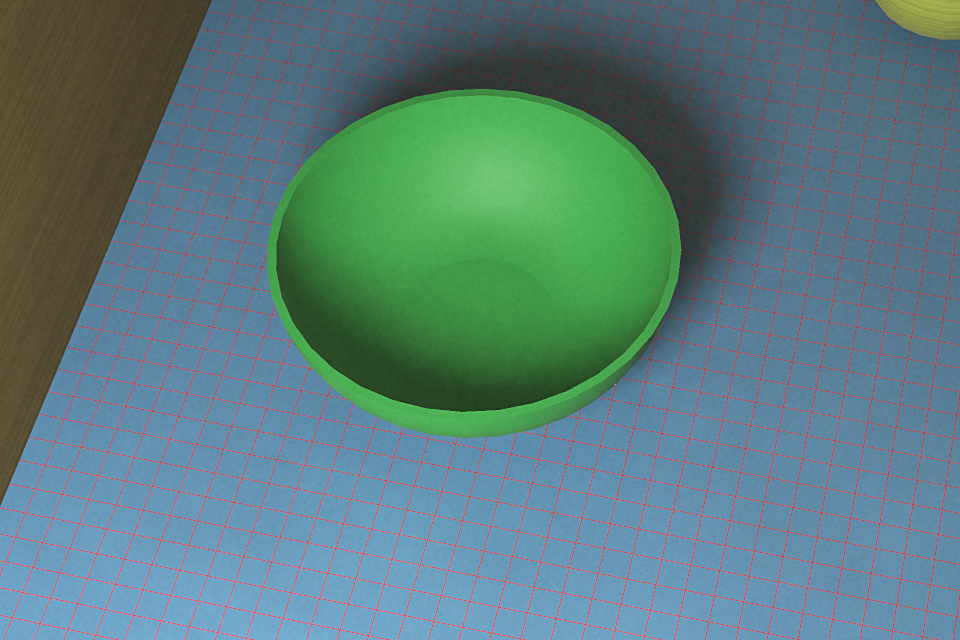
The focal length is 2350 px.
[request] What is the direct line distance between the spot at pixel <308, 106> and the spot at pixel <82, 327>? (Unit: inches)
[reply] 4.8 inches
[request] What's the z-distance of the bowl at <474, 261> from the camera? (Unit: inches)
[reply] 32.3 inches
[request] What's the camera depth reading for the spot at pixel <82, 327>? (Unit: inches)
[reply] 32.1 inches
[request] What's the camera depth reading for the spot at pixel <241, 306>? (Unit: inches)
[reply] 32.2 inches
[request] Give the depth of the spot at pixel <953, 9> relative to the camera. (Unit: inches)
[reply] 33.0 inches
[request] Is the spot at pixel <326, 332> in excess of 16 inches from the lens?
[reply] yes
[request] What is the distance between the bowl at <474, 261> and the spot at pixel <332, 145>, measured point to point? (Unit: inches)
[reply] 2.6 inches
